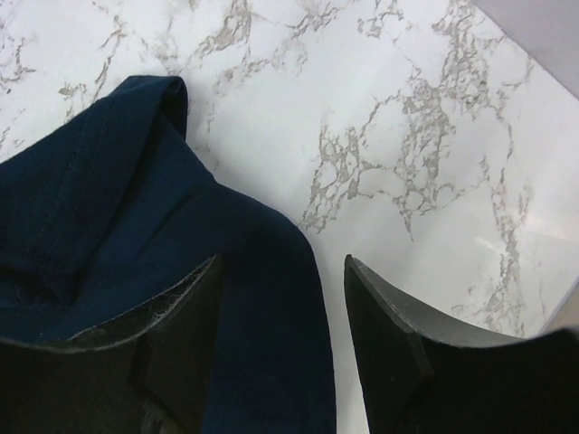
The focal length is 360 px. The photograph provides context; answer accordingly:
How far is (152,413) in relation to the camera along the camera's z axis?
0.072m

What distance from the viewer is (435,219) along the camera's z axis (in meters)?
0.173

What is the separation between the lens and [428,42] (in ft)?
0.553

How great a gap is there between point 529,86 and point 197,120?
16.5 cm

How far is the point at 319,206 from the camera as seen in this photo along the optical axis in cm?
16.4

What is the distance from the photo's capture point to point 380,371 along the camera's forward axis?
0.095 m

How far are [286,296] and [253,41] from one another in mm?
114

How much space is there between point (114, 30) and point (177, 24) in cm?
2.6

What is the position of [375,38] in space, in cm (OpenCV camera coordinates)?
(4.1, -8.4, 16.5)

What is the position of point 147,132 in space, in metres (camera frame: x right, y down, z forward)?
(-0.055, -0.033, 0.138)

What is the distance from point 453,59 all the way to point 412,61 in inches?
0.86

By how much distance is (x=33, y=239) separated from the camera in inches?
5.22

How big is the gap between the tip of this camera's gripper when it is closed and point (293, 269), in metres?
0.008

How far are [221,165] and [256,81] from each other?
1.60 inches

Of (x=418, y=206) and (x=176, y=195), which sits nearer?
(x=176, y=195)

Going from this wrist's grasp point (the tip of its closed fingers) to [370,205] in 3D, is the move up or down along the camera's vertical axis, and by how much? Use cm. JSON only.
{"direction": "up", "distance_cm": 2.6}

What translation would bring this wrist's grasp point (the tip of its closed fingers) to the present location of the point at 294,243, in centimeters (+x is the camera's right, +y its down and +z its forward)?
(0.5, -0.9, 0.7)

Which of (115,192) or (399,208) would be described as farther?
(399,208)

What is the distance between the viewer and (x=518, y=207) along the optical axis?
7.04 inches

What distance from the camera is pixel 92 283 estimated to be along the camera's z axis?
142mm

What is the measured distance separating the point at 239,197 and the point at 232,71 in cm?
5.6

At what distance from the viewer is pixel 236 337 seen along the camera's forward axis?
6.00 inches

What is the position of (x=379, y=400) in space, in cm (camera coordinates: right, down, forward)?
(2.5, 5.0, 9.6)

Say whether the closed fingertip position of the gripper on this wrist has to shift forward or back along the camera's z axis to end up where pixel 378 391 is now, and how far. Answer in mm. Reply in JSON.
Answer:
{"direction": "back", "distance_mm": 52}

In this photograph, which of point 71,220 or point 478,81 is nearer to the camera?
point 71,220
